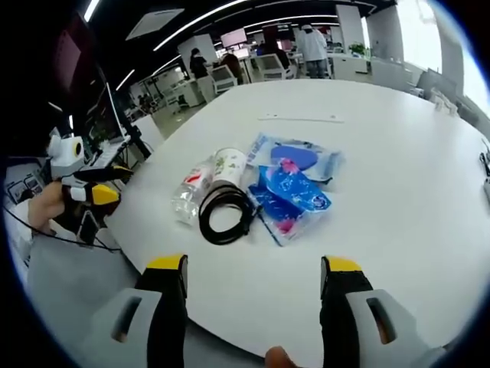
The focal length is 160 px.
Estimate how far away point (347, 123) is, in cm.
40.1
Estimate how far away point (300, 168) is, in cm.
31.8
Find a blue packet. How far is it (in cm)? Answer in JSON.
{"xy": [293, 203], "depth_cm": 22.8}
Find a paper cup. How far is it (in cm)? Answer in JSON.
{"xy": [230, 160], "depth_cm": 31.4}
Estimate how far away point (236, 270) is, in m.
0.23
